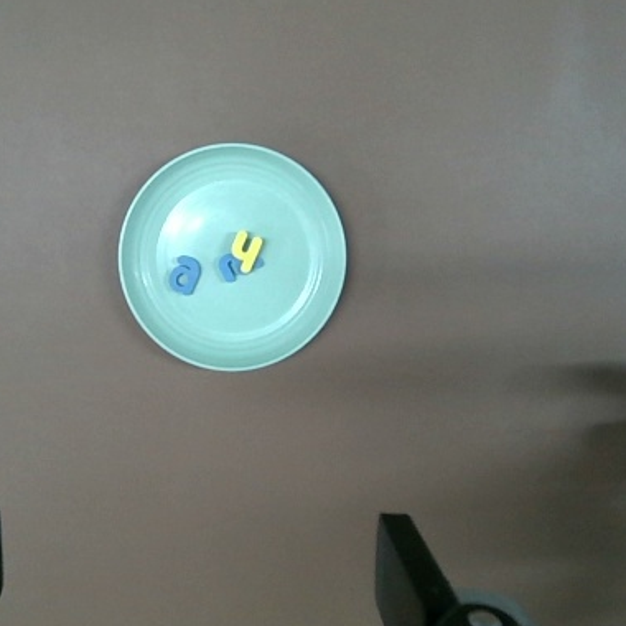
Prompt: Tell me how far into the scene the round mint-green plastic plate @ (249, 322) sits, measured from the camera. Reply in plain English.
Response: The round mint-green plastic plate @ (249, 322) has a depth from the camera of 23.0 in.

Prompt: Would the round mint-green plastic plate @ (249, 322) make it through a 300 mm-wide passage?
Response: yes

